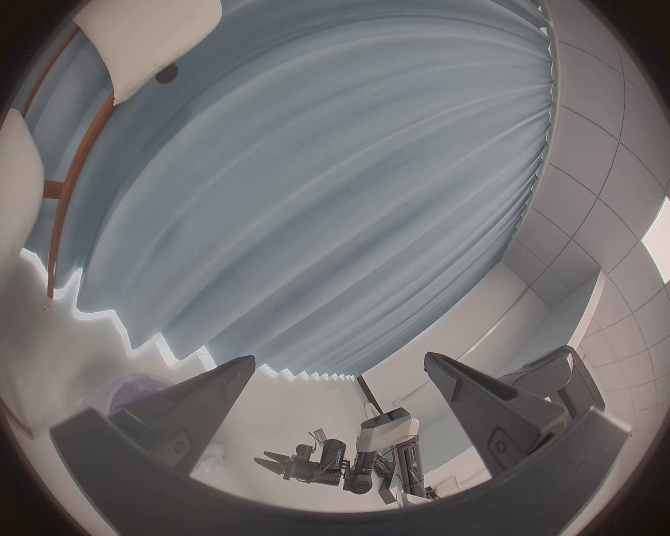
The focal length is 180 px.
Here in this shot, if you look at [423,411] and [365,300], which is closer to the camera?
[365,300]

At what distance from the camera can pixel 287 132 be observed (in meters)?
0.318

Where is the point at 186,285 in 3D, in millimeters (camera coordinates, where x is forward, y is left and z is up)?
(339, 339, -38)

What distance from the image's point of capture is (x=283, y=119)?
0.962 feet

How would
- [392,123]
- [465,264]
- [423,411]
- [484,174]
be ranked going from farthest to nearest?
[423,411], [465,264], [484,174], [392,123]

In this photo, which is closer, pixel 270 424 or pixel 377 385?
pixel 270 424

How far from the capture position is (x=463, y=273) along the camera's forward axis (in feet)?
4.729

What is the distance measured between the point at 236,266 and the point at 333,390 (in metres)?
1.631

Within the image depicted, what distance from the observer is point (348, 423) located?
130.3 cm

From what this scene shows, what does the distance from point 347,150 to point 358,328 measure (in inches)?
38.07

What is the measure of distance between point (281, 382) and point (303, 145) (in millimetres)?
1220

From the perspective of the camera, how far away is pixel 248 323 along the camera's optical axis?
643 mm

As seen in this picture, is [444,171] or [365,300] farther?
[365,300]

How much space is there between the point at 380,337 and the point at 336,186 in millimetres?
1311

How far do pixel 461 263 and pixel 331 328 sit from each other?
109.4 centimetres

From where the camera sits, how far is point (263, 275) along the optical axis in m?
0.472

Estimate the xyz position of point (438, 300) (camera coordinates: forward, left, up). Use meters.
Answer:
(1.540, -0.970, -0.294)

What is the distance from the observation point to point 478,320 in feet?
6.907

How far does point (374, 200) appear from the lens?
464 millimetres

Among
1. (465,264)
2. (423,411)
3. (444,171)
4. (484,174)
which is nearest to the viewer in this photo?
(444,171)

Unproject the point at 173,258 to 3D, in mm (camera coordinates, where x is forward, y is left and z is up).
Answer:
(337, 381, 25)

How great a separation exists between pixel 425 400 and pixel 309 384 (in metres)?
1.786

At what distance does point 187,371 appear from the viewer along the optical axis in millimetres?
524
